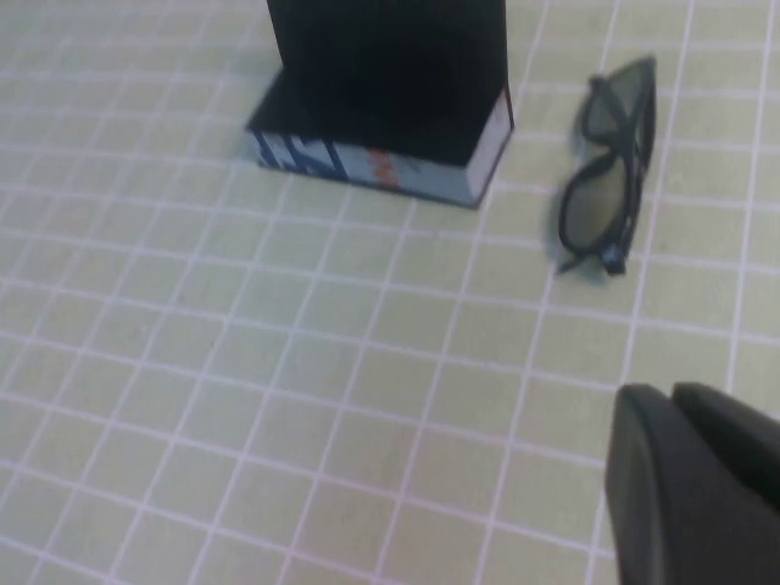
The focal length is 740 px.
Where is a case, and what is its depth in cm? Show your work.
Position in the image: (384, 72)
Endpoints: (260, 104), (510, 104)
Apparent size = 510 - 260 = 250 px
Actual size ~ 16.9 cm
Distance = focal length * actual size / apparent size = 740 * 16.9 / 250 = 50.0 cm
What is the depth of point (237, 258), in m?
0.495
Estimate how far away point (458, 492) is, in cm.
37.4
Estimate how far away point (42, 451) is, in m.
0.457
